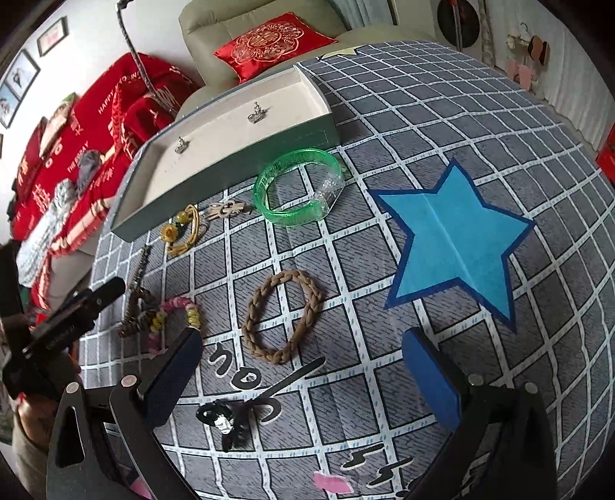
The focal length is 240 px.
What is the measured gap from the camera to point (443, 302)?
0.119 m

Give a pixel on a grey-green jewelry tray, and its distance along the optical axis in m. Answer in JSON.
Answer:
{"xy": [231, 173], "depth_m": 0.207}

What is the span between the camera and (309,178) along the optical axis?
0.624 feet

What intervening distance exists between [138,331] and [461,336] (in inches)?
10.39

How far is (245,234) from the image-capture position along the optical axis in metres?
0.187

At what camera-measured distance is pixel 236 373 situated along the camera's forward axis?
0.141m

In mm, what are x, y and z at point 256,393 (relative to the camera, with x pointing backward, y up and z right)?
(-131, -82, -28)

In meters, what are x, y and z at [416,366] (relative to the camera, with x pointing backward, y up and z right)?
(-0.088, -0.045, 0.050)

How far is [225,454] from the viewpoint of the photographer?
0.116 m

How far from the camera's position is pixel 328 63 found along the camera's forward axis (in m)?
0.312

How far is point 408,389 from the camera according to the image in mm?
106

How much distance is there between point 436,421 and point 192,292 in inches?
7.72

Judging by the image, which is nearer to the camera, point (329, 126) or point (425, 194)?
point (425, 194)

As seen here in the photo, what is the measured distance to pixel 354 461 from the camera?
0.096m

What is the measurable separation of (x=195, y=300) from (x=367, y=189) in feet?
0.524

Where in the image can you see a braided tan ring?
(283, 317)

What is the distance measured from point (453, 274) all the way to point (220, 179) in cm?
21.2

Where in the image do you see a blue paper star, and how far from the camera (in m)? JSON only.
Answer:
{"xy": [450, 235], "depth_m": 0.133}

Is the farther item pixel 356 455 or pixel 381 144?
pixel 381 144

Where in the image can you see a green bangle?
(298,187)

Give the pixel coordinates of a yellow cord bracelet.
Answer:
(185,231)

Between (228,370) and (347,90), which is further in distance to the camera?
(347,90)
